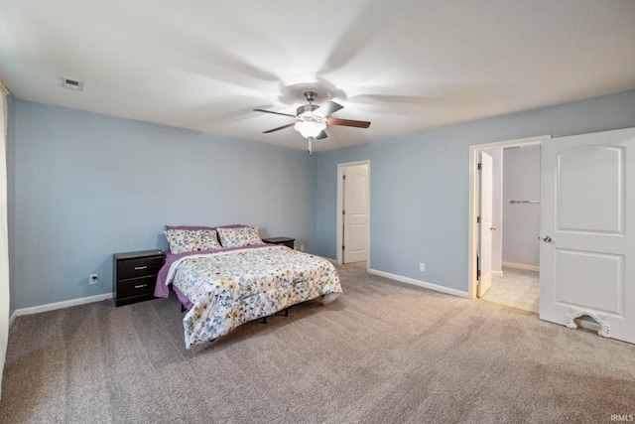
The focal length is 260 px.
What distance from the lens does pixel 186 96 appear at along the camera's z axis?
2836 millimetres

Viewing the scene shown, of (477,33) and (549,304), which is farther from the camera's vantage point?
(549,304)

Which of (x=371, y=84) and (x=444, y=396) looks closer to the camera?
(x=444, y=396)

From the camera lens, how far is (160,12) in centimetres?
160

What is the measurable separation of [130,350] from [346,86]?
3091mm

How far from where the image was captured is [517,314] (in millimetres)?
3145

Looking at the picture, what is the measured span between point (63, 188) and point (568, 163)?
19.0 ft

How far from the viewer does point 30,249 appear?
306 cm

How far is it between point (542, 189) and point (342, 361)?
2.87 metres

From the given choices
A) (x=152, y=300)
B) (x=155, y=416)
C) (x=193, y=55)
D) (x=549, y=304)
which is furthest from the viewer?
(x=152, y=300)

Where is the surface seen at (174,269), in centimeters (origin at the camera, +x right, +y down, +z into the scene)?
(-170, 68, 313)

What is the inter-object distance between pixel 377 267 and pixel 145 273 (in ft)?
11.9

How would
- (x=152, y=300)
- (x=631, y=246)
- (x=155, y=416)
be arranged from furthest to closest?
(x=152, y=300) → (x=631, y=246) → (x=155, y=416)

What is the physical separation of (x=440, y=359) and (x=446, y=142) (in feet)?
9.56

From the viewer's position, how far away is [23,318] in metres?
2.92

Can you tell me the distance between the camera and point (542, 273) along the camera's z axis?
9.89ft

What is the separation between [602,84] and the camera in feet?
8.12

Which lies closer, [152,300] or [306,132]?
[306,132]

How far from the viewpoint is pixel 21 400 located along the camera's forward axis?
1710 mm

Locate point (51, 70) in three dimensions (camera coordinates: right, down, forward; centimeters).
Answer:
(-233, -124, 231)

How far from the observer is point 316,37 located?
5.90 feet

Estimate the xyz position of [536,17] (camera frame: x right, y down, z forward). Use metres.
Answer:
(1.32, -1.18, 1.60)

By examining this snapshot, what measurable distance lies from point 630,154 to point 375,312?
9.55ft
